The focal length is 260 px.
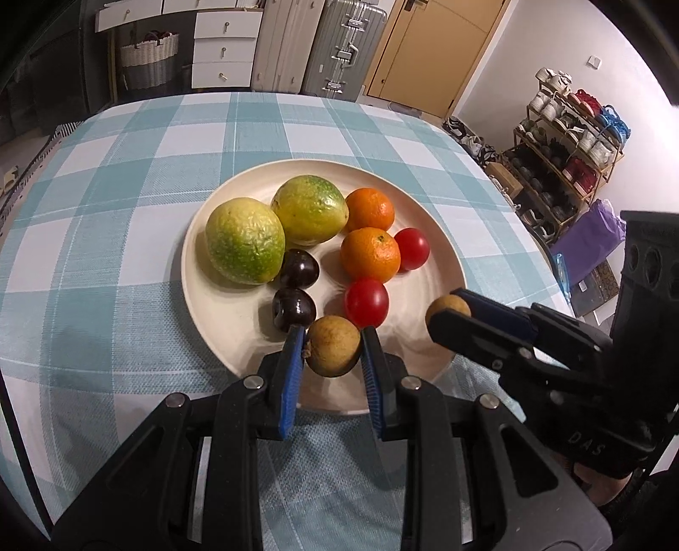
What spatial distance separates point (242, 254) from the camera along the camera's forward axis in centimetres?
12.9

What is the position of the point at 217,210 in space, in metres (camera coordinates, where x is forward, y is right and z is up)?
(0.133, -0.064, 0.031)

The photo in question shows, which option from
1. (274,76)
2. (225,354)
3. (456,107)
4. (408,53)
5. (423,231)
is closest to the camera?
(225,354)

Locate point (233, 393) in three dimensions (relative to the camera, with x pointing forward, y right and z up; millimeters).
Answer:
(75, -33, -43)

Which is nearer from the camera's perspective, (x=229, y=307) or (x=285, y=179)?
(x=229, y=307)

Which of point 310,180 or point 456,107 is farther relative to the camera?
point 456,107

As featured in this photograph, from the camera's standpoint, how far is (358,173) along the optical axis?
0.223 m

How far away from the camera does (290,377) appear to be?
3.44 inches

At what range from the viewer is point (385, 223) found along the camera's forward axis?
0.193 metres

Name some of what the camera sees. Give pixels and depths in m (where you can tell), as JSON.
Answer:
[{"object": "shoe rack", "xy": [569, 140]}, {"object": "cream plate", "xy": [441, 271], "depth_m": 0.200}, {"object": "small brown longan", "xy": [333, 352], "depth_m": 0.108}]

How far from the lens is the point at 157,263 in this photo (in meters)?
0.152

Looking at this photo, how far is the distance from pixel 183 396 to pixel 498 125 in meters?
2.369

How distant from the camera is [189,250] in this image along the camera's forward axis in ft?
0.453

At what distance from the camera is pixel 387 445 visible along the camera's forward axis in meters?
0.128

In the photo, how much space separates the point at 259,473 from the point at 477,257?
26.9 cm

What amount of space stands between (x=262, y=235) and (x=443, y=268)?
145 mm

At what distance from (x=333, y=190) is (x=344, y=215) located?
0.018m

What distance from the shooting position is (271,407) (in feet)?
0.245
